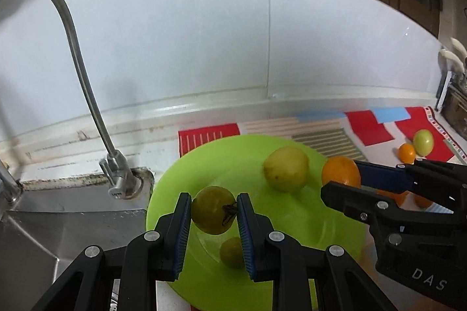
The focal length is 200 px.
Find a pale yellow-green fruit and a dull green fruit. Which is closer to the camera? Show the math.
Pale yellow-green fruit: pixel (285, 169), depth ≈ 18.5 cm
Dull green fruit: pixel (213, 209), depth ≈ 10.6 cm
Compare the depths: 10.6 < 18.5
Closer to the camera: dull green fruit
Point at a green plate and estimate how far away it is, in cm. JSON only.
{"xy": [222, 292], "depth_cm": 12.5}
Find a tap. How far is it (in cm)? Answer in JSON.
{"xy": [126, 184], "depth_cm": 22.4}
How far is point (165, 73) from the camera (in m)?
0.26
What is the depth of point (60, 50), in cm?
20.0
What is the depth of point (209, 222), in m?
0.10
